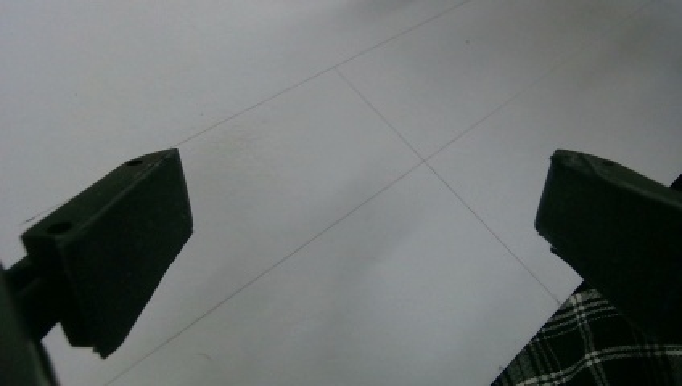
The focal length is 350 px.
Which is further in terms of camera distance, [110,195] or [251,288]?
[251,288]

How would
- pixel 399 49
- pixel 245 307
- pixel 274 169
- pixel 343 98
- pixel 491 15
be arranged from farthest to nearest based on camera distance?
pixel 491 15, pixel 399 49, pixel 343 98, pixel 274 169, pixel 245 307

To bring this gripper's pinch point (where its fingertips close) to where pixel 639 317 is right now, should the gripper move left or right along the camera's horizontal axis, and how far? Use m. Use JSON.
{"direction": "right", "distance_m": 0.052}

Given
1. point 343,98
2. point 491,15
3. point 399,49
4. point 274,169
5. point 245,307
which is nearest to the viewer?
point 245,307

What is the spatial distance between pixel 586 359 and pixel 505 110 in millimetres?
158

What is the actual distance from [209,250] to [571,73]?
287 mm

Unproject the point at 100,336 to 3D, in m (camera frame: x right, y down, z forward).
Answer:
(-0.043, 0.025, 0.061)

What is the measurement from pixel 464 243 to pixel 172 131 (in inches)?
7.16

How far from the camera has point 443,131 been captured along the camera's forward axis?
0.229 metres

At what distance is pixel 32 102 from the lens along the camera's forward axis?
0.206 meters

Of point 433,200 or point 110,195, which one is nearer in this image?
point 110,195

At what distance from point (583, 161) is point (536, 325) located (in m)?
0.135

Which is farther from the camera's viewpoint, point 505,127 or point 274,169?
point 505,127

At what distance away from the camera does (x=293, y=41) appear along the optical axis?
25.0cm

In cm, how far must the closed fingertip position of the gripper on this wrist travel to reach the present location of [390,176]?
10.5

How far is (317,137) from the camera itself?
8.51 inches

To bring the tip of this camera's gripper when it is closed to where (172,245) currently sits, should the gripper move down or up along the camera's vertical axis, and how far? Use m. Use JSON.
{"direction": "down", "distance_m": 0.017}

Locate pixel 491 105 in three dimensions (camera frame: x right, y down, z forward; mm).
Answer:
(105, -62, 243)

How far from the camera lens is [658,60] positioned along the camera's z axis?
28.4 cm

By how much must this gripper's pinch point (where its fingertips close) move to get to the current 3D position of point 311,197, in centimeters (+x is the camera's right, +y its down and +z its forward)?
(-2.2, 0.7, 9.0)

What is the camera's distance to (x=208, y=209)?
18.8 cm

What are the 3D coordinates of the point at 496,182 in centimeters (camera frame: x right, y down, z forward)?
(9.6, -0.7, 21.6)

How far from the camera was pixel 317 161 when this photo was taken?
20.8 centimetres

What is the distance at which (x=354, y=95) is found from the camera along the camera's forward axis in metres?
0.234

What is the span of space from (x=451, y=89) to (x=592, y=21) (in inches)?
6.48

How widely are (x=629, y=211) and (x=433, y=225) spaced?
13.4 cm

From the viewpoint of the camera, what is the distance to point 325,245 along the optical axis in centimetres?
18.6
